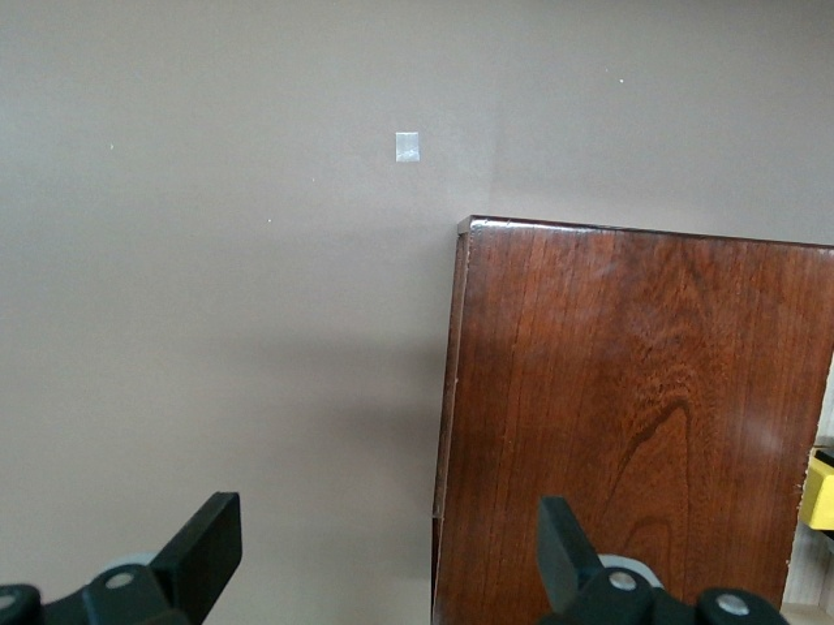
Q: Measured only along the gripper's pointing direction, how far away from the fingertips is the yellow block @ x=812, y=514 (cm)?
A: 23 centimetres.
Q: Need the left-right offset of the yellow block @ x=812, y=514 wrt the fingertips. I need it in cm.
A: 32 centimetres to the right.
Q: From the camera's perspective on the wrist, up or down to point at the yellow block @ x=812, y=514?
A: Down.
